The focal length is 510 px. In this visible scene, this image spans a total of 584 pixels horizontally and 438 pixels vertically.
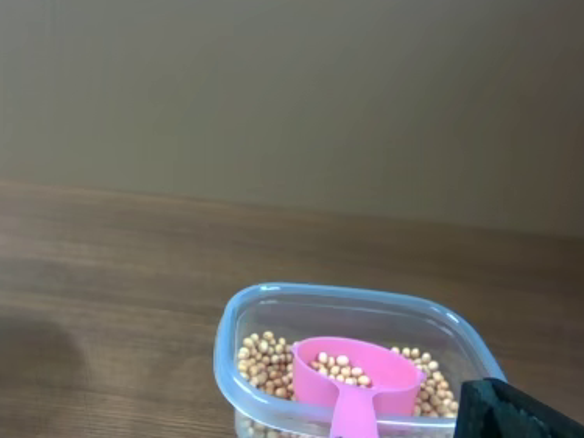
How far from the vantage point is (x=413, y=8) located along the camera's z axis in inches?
21.77

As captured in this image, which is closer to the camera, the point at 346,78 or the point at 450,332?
the point at 450,332

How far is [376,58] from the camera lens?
22.54 inches

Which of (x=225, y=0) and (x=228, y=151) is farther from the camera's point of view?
(x=228, y=151)

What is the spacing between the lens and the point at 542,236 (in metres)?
0.679

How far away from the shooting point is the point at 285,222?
604mm

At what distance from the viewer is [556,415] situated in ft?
0.269

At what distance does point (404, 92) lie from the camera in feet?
1.943

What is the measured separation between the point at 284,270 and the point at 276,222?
108mm

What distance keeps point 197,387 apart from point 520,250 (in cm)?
44.4

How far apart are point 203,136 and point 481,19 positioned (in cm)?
33.0

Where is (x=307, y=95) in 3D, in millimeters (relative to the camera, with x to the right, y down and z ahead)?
(16, -141, 584)

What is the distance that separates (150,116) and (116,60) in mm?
73

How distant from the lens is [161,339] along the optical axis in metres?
0.383

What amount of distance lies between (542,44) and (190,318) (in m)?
0.478

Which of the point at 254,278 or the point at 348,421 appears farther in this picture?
the point at 254,278

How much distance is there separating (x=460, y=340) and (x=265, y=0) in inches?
15.43

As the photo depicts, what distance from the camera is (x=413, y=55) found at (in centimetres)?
57.5

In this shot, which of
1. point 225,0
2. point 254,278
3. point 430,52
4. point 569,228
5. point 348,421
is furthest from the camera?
point 569,228

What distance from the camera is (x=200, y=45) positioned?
549mm

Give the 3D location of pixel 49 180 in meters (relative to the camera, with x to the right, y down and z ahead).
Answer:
(-0.306, -0.049, 0.603)

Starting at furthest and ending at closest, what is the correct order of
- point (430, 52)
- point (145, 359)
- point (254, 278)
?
1. point (430, 52)
2. point (254, 278)
3. point (145, 359)

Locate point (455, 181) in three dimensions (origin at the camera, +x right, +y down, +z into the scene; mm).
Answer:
(197, -46, 646)
